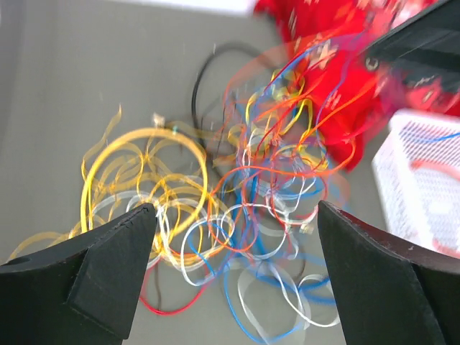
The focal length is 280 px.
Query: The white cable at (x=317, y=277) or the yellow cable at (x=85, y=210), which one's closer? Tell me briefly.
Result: That would be the yellow cable.
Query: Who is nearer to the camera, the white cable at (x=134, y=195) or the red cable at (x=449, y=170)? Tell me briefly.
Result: The white cable is closest.
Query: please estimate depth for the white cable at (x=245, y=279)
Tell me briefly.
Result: About 39.1 cm from the camera.
